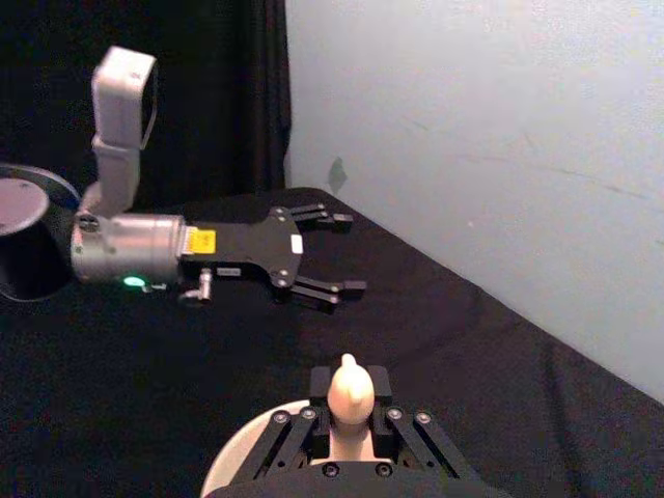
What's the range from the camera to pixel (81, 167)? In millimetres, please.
801 mm

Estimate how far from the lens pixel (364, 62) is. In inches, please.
26.0 in

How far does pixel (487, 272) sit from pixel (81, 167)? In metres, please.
0.771 m

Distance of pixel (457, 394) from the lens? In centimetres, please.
37.6 cm

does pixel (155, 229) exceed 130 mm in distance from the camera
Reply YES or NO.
YES

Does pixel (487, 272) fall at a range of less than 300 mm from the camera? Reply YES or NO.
NO

